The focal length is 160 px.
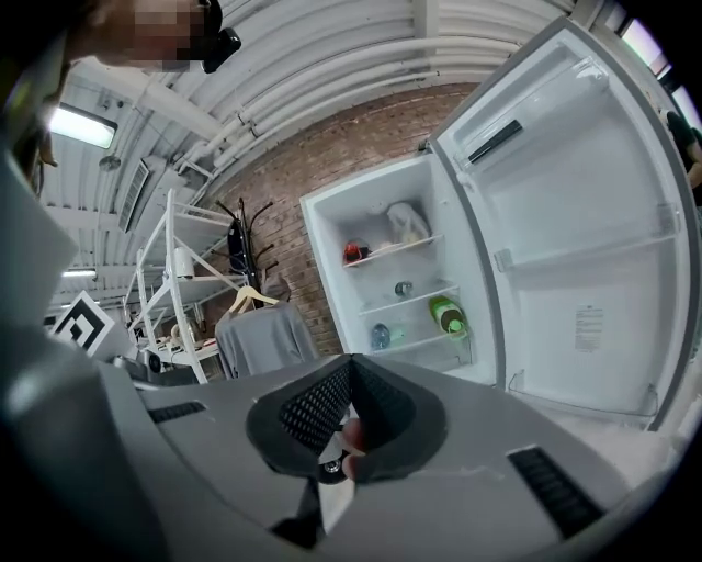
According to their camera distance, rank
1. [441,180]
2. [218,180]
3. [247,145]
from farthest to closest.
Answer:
[218,180] → [247,145] → [441,180]

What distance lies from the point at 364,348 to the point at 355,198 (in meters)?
0.56

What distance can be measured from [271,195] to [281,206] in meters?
0.16

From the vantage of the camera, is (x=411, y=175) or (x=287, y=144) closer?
(x=411, y=175)

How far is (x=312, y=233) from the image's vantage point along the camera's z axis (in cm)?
52.8

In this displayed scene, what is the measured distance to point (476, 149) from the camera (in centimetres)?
23.2

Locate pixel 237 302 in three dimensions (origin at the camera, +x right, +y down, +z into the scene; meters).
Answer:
(-0.542, 0.119, 0.692)

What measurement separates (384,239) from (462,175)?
0.57m

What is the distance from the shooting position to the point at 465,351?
1.751ft

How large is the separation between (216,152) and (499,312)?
2049 mm

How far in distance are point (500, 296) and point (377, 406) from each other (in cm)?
42.4

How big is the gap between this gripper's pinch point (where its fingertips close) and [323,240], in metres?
0.47

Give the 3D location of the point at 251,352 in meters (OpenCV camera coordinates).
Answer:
(-0.453, 0.342, 0.647)

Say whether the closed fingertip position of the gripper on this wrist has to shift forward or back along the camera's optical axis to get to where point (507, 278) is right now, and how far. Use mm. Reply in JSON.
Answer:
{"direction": "forward", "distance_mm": 191}

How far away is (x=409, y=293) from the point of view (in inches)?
25.97

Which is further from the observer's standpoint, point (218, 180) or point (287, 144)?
point (218, 180)

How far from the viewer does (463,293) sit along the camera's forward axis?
0.55 metres

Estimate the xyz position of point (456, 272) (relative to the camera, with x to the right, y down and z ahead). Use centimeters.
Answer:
(38.9, -1.6, 55.8)

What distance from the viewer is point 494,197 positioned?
271mm

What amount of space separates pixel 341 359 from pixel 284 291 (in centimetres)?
72.6

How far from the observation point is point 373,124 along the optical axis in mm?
986

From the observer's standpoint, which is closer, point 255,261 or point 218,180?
point 255,261

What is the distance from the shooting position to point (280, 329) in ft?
2.16

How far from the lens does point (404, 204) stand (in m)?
0.67

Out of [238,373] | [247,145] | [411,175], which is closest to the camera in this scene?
[411,175]

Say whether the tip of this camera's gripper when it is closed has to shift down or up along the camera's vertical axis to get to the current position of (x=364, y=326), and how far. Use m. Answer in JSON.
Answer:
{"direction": "down", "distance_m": 0.159}

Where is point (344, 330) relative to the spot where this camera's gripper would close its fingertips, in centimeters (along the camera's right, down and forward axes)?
(-1.5, 11.6, 40.1)
